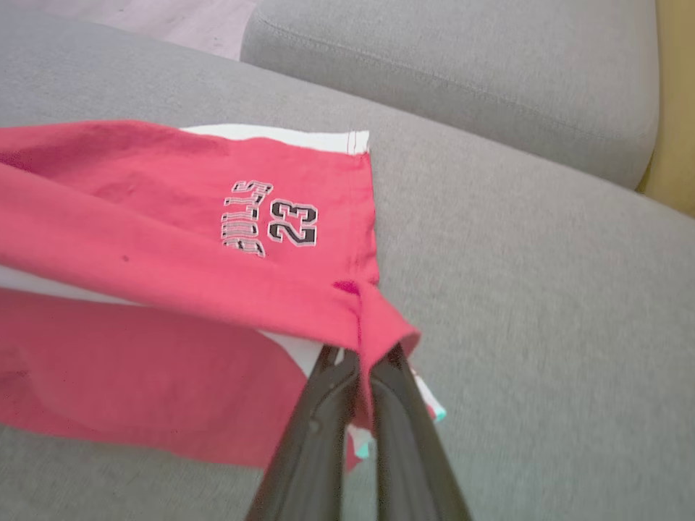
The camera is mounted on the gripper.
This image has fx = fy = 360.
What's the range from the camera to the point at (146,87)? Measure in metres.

Close to 0.330 m.

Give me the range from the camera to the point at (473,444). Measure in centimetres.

Estimated at 19.7 cm.

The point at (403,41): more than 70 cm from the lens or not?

No.

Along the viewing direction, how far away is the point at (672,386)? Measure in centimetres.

Around 22.5 cm.

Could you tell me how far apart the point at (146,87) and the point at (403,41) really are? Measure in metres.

That's roughly 0.293 m.

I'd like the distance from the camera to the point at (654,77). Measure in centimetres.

46.3 cm from the camera.

